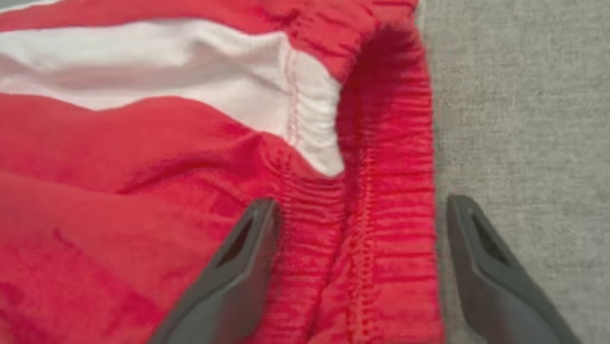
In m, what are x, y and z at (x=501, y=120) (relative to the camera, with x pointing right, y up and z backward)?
(0.051, 0.013, -0.106)

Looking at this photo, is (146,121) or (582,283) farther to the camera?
(146,121)

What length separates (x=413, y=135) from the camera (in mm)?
101

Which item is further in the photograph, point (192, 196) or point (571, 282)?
point (192, 196)

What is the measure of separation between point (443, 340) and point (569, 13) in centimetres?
9.8

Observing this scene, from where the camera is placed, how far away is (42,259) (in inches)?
4.49

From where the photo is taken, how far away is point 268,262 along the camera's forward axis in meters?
0.094

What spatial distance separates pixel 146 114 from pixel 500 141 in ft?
0.307

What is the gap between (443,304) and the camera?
0.092 metres

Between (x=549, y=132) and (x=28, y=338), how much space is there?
0.136 metres

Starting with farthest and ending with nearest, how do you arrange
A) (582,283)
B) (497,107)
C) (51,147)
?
(51,147), (497,107), (582,283)

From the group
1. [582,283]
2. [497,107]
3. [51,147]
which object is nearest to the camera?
[582,283]

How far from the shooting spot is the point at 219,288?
0.262 ft

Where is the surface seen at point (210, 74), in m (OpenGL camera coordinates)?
(-0.025, 0.026, -0.117)

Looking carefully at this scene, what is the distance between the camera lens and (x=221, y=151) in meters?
0.110

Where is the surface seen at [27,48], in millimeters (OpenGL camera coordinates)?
(-86, 38, -139)

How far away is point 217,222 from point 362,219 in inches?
1.40

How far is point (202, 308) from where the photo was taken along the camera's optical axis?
7.6 cm

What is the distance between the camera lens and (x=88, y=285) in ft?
0.354

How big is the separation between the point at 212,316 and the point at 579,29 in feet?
0.386

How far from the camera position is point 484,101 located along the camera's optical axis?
11.0cm

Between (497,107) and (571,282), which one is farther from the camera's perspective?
(497,107)

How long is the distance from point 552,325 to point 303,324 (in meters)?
0.048
